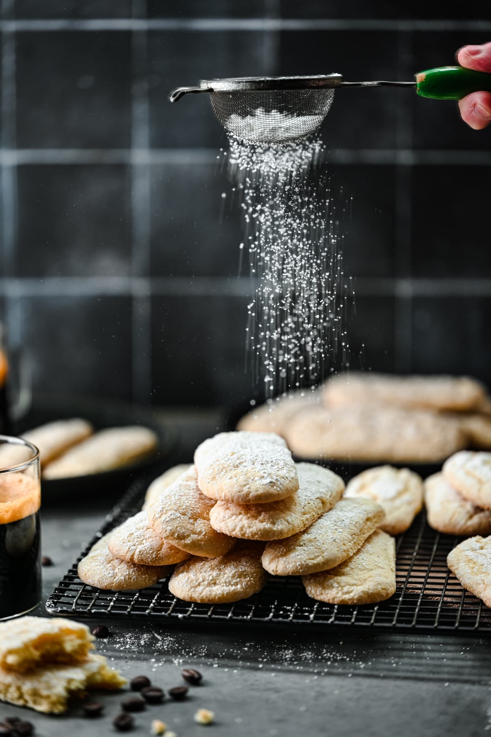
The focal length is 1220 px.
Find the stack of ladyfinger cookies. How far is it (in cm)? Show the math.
Pixel: (260, 525)
Endpoints: (81, 561), (413, 516)
Apparent size = √((413 − 81)² + (561 − 516)²) = 335 px
Actual size ≈ 19.3 cm
Distance from the camera = focal length × actual size ÷ apparent size = 1220 × 19.3 ÷ 335 = 70.3 cm
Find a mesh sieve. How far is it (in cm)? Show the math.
Pixel: (271, 113)
Endpoints: (216, 114), (327, 111)
Apparent size = √((327 − 216)² + (114 − 111)²) = 111 px
Actual size ≈ 6.9 cm
Distance from the camera = focal length × actual size ÷ apparent size = 1220 × 6.9 ÷ 111 = 75.8 cm
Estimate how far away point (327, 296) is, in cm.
78.8
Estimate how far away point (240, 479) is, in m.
0.696
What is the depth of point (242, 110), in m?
0.753
